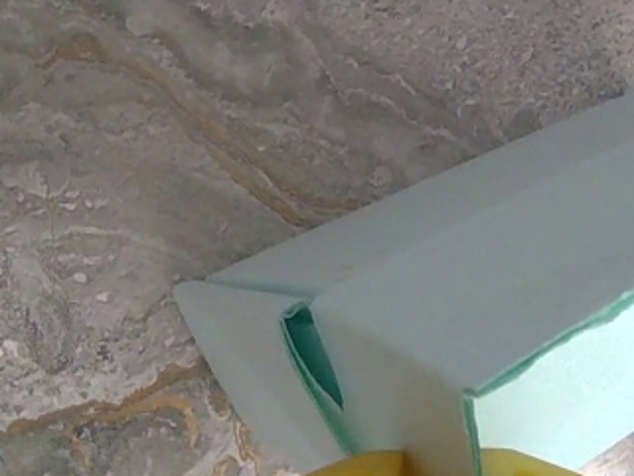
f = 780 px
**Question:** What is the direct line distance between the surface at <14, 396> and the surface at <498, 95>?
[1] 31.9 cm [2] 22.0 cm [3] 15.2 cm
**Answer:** [3]

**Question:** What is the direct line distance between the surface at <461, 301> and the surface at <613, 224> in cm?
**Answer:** 2.8 cm.

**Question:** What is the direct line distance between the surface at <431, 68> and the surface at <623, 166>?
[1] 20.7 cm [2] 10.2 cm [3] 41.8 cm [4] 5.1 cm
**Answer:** [2]

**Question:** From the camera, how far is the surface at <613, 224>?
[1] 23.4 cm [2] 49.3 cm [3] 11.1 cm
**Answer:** [3]

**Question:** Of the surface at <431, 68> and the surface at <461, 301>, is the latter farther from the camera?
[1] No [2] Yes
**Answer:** [1]

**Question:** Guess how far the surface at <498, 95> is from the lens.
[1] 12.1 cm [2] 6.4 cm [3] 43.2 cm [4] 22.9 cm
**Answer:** [4]

